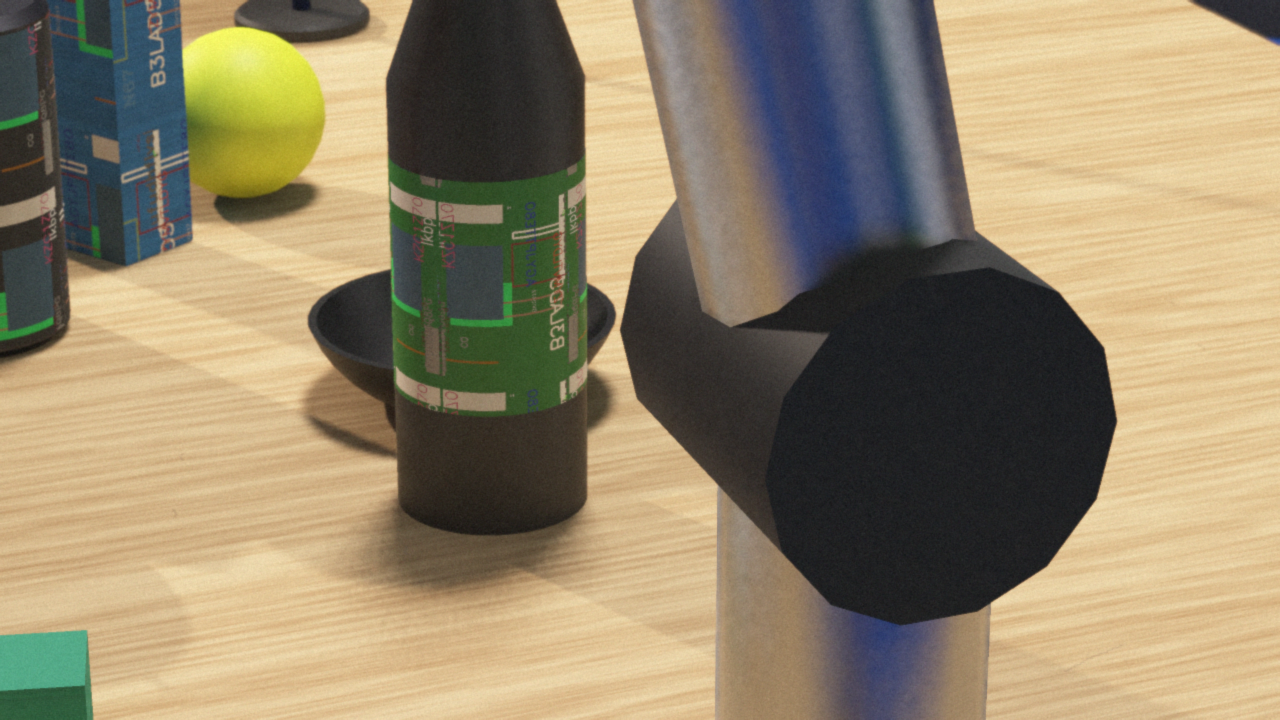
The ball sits 124 centimetres from the camera.
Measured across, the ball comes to 5 centimetres.
